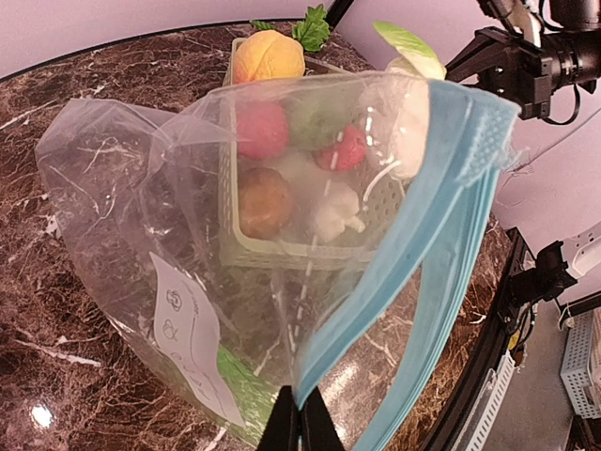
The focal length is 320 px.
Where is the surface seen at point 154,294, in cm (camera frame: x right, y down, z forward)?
(-12.3, 6.0, 26.5)

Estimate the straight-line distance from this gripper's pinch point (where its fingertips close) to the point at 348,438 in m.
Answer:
0.273

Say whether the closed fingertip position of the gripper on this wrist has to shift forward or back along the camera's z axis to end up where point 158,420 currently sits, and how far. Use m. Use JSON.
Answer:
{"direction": "forward", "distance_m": 0.138}

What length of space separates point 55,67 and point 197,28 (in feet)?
0.828

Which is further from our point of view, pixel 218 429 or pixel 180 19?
pixel 180 19

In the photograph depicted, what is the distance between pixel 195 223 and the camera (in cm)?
29.2

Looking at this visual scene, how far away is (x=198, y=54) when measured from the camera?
44.2 centimetres

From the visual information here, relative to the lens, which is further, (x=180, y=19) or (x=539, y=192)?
(x=539, y=192)

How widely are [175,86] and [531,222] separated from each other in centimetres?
81.9

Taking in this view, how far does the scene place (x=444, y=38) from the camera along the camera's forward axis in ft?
1.960

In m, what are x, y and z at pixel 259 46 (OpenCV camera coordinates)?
(-0.032, -0.178, 0.284)

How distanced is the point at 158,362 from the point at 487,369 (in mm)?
488

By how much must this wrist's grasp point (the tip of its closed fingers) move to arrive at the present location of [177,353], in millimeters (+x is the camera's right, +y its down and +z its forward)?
(-102, 56, 160)

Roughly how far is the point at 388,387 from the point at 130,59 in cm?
55.6

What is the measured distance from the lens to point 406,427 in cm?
32.7

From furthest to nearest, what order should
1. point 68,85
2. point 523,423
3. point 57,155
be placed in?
1. point 523,423
2. point 68,85
3. point 57,155

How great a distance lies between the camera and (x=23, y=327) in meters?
0.207

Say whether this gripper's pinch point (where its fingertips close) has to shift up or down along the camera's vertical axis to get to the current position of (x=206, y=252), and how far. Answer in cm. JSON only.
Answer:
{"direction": "up", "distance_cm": 3.0}

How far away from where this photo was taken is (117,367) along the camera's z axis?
9.25 inches

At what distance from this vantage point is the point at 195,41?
0.452 m

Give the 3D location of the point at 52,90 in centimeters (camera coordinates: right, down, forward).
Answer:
(-30.7, -17.3, 30.6)

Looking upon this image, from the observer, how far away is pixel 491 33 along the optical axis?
0.751 ft

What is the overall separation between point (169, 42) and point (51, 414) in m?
0.510

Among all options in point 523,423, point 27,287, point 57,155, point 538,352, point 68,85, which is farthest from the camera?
point 538,352

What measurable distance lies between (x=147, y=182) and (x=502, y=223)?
31.41 inches

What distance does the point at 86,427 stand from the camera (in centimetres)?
19.8
